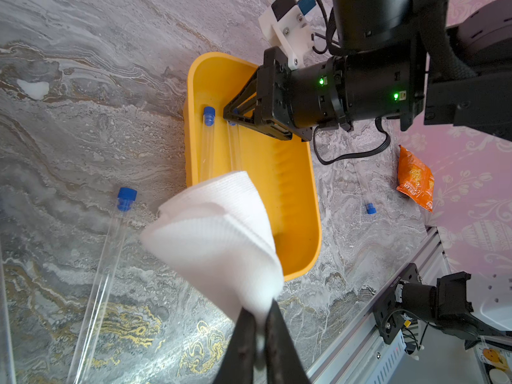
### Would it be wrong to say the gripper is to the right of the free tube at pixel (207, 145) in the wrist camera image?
no

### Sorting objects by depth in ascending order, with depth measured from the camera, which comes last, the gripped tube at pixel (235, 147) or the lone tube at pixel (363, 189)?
the lone tube

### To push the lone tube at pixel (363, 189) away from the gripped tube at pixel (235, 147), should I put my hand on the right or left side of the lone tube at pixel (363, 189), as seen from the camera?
left

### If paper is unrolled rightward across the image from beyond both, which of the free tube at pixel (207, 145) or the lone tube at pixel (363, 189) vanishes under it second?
the lone tube

